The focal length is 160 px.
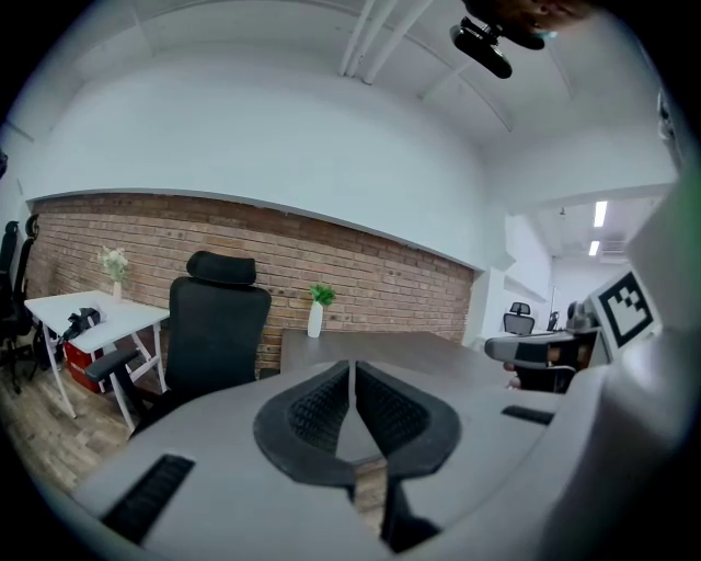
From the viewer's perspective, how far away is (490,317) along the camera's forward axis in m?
1.48

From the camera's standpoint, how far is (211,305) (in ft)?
2.20

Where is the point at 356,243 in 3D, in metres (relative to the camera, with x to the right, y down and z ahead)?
(0.046, -0.243, 1.088)

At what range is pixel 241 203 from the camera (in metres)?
0.82

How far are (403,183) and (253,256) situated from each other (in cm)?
111.0

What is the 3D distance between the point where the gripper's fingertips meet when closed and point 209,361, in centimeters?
88.1

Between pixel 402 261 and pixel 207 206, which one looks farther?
pixel 402 261

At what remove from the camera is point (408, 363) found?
2.323 ft

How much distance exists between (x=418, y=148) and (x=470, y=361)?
5.307 ft

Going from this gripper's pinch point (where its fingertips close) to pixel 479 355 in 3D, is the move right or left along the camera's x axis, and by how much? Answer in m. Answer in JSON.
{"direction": "right", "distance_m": 0.809}

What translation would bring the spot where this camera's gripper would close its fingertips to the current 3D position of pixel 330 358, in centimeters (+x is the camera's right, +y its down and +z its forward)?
(-9.1, 28.5, 55.8)

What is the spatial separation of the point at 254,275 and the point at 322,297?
368mm

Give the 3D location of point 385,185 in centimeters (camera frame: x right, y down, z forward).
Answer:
(23.6, -63.1, 100.5)

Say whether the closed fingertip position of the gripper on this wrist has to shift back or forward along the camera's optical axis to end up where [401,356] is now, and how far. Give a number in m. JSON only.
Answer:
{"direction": "forward", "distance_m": 0.673}

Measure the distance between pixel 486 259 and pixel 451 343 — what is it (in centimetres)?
109.0

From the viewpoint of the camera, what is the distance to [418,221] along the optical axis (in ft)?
3.64

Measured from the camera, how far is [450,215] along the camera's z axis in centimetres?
125.1

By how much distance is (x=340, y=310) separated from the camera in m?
1.07

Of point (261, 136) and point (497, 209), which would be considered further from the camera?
point (497, 209)

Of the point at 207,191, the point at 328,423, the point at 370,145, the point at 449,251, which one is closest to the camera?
the point at 328,423

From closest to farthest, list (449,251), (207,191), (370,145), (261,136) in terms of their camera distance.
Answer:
(207,191) < (261,136) < (370,145) < (449,251)

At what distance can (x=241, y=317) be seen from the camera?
0.72 meters

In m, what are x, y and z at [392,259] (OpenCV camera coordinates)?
(0.318, -0.155, 1.196)

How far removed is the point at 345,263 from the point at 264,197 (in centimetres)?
61.2

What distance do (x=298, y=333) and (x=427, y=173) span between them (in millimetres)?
1525

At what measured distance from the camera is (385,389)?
7.7 cm

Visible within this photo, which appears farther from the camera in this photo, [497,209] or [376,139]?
[497,209]
